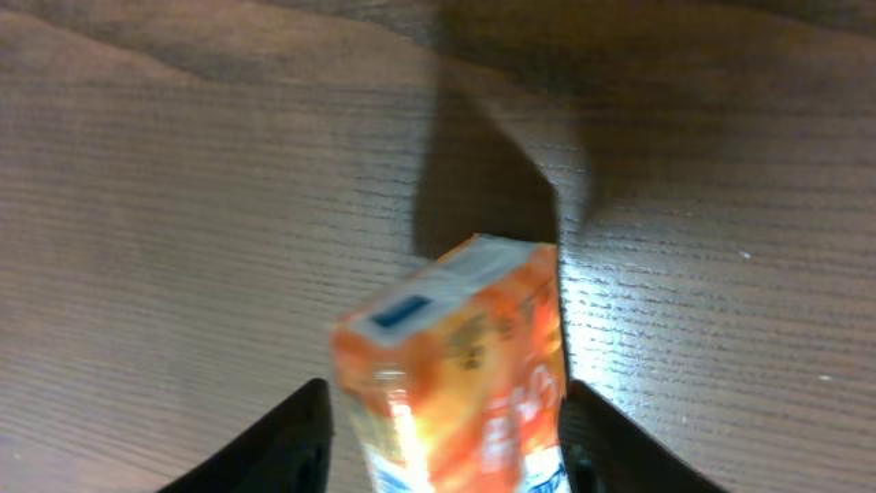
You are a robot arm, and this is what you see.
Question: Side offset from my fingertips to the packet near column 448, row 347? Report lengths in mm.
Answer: 2 millimeters to the right

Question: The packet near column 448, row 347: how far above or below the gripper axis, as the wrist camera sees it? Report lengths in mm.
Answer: 19 millimeters up

